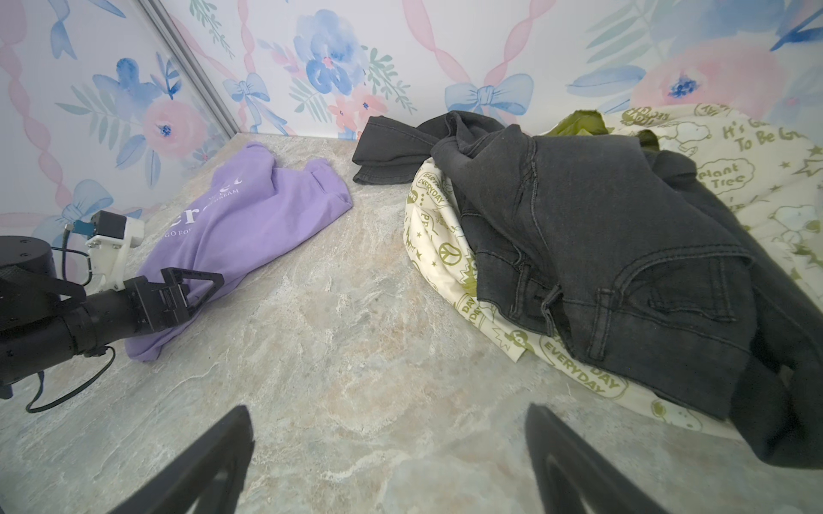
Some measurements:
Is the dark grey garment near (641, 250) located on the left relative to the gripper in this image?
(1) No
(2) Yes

(1) No

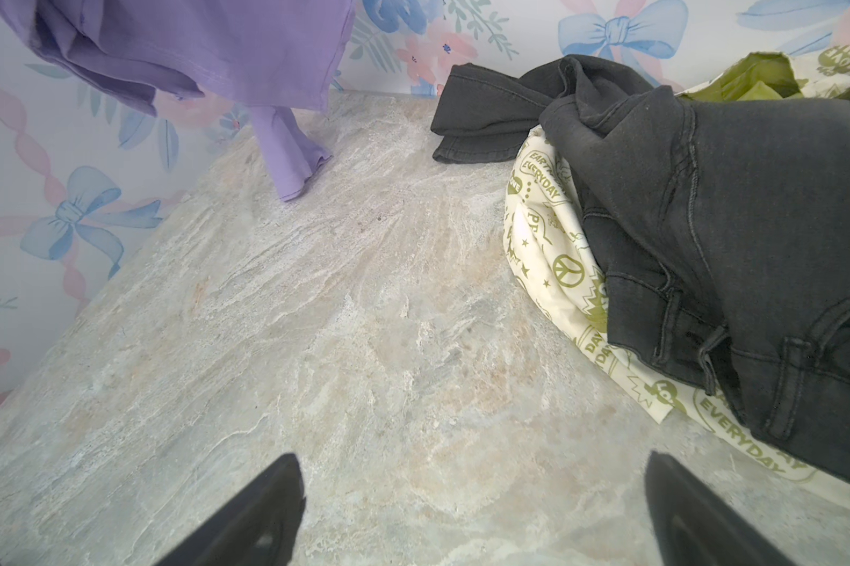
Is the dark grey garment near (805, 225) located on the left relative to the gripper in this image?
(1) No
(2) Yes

(1) No

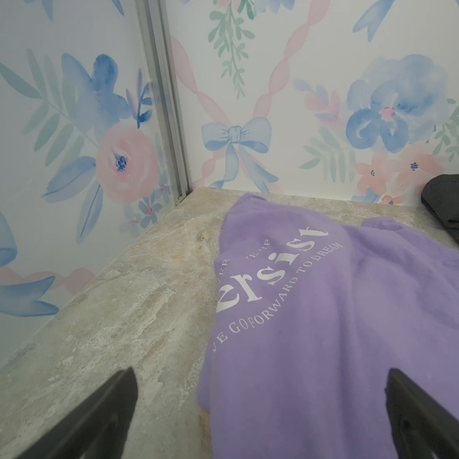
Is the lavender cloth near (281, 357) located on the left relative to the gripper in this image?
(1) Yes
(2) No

(2) No

